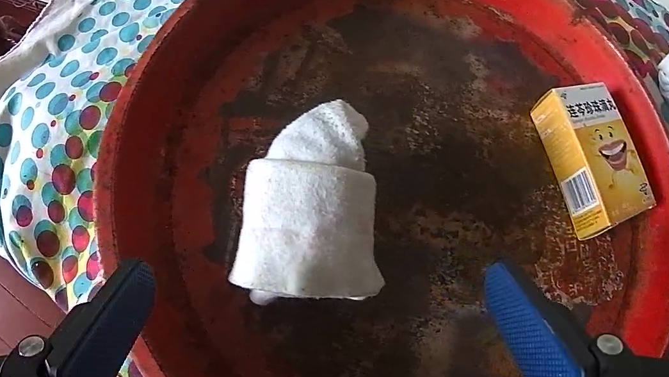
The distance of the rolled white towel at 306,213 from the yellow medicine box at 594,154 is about 6 in.
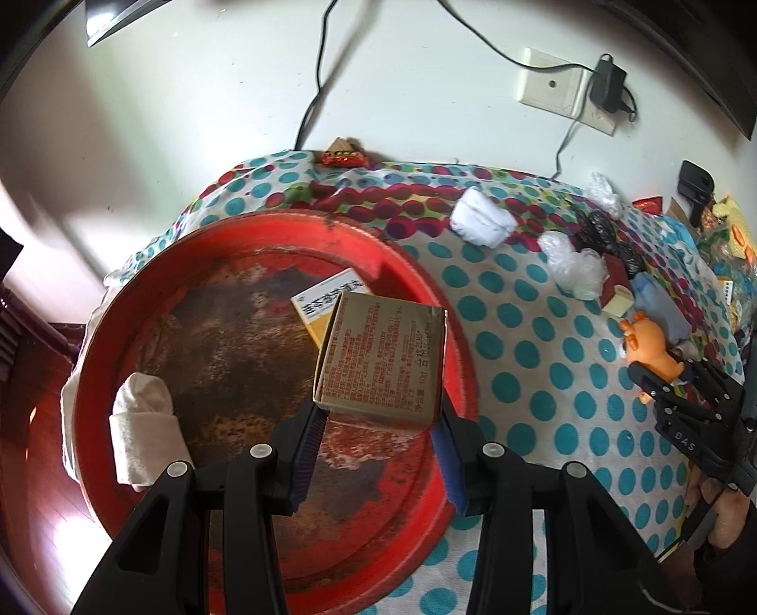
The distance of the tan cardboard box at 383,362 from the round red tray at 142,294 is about 11 in.
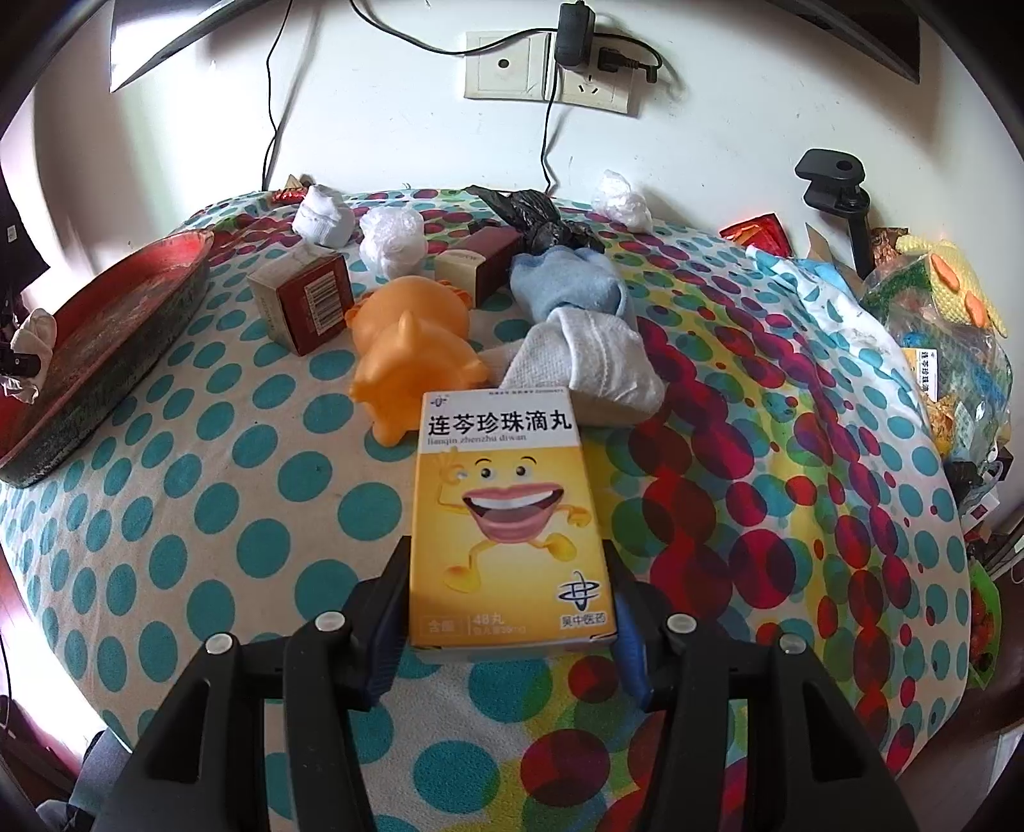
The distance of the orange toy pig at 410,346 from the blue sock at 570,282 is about 3 in.
